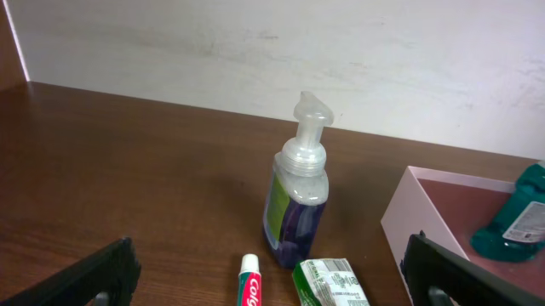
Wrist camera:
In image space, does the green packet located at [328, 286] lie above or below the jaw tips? below
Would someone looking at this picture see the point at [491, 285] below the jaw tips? yes
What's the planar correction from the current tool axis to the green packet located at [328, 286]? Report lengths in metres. right 0.048 meters, down 0.135 meters
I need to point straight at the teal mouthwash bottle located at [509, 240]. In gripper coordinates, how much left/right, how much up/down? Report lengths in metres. right 0.279 meters, down 0.162 meters
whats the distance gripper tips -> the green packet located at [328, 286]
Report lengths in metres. approx. 0.171 meters
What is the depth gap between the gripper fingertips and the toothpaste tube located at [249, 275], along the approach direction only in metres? approx. 0.105 meters
